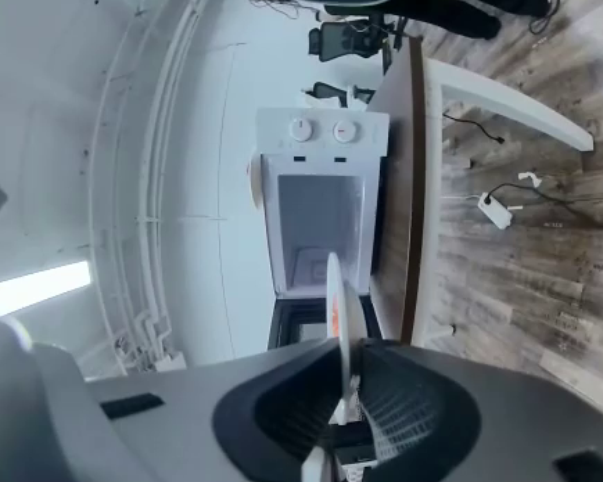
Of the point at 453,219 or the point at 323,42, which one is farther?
the point at 323,42

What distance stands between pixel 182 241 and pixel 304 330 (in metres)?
2.59

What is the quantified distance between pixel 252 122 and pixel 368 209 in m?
2.45

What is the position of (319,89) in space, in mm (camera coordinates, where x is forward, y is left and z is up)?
(1742, -113, 1452)

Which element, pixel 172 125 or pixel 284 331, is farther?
pixel 172 125

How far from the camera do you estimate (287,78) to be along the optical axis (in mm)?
2223

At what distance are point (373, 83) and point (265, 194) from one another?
272.4 centimetres

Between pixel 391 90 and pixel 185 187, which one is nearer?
pixel 391 90

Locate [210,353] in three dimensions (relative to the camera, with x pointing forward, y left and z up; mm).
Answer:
(2706, 1300, -1528)

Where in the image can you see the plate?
(338, 310)

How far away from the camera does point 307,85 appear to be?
2215 mm

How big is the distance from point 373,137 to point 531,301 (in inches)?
38.35

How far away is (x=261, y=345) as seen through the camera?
2627mm

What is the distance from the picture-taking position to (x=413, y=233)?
11.54 inches

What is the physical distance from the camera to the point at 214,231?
251.4 centimetres

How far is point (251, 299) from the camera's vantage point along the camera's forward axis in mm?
2567

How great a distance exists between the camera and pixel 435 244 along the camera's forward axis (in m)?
0.31

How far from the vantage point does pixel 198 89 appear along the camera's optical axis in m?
2.33
